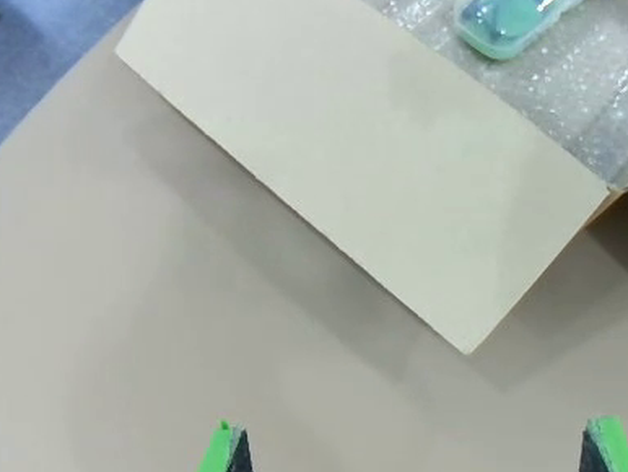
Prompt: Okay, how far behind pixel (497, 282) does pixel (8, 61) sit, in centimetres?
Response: around 130.2 cm

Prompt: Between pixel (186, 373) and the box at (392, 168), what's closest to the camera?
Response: the box at (392, 168)

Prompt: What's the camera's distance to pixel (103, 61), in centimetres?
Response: around 48.1 cm

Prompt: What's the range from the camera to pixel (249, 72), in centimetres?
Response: around 37.9 cm

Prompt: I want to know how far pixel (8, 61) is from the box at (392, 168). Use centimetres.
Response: around 171.0 cm

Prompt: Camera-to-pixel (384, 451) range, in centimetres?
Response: around 37.4 cm

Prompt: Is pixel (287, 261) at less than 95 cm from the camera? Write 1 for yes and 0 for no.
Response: 1

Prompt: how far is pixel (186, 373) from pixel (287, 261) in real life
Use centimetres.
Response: around 10.7 cm

